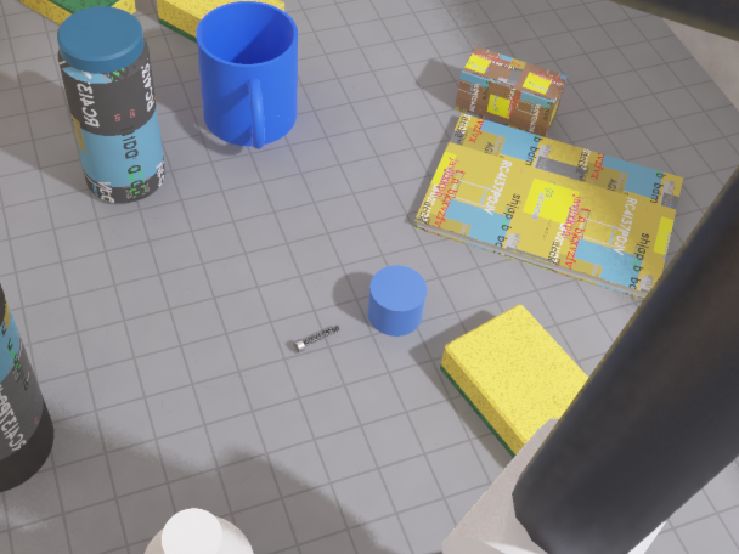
Question: Depth of the spot at pixel (483,113) from the viewer? Give it in cm.
Answer: 88.8 cm

Question: Depth of the spot at pixel (289,72) from the viewer? Give it in cm.
Answer: 81.5 cm

Question: Depth of the jar seen at (112,102) from the viewer? Give it in cm.
Answer: 71.4 cm

Question: Depth of the mug seen at (248,84) from the viewer? Give it in cm.
Answer: 79.2 cm

Question: Depth of the sponge seen at (512,376) from the viewer? Give it in cm.
Answer: 69.8 cm

Question: Depth of the box seen at (509,91) from the viewer? Give it in cm.
Answer: 85.7 cm

Question: If you measured straight from the box seen at (509,91) to the mug seen at (248,84) with a ruler, what would you get? Give it in cm.
Answer: 22.5 cm

